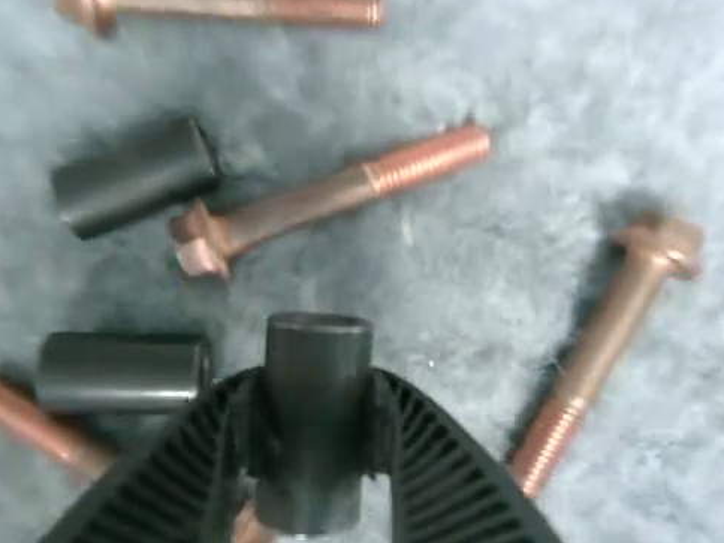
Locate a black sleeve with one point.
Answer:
(314, 350)

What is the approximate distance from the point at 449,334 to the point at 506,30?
71 mm

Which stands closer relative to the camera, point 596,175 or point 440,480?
point 440,480

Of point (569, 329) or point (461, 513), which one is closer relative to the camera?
point (461, 513)

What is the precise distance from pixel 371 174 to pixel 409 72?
0.090 feet

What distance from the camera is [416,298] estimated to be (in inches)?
5.97

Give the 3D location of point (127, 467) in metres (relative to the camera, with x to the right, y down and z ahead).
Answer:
(-0.032, 0.027, 0.092)

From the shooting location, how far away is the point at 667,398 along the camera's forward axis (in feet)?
0.495

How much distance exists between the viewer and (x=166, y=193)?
0.142 m

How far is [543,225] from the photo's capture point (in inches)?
6.03

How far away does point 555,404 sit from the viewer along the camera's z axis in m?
0.146

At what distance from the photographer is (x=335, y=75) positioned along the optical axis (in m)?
0.154

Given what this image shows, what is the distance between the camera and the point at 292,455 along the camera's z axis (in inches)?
4.55

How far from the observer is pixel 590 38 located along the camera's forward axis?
0.156 meters

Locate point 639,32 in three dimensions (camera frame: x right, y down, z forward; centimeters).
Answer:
(6.4, -5.5, 15.6)

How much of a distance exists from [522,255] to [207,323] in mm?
73
